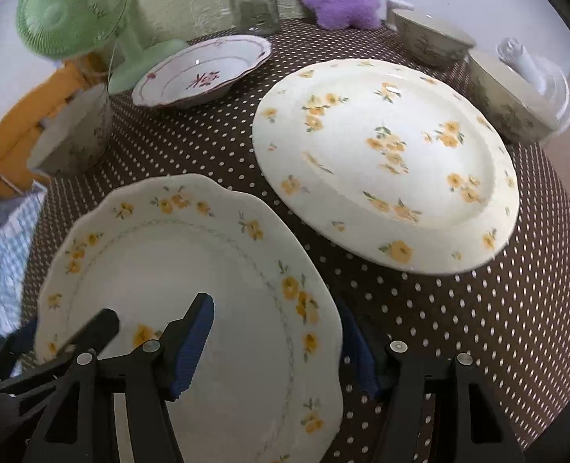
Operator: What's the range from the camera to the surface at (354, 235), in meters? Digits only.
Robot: 0.110
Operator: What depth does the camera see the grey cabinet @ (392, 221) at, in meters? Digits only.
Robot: Not visible
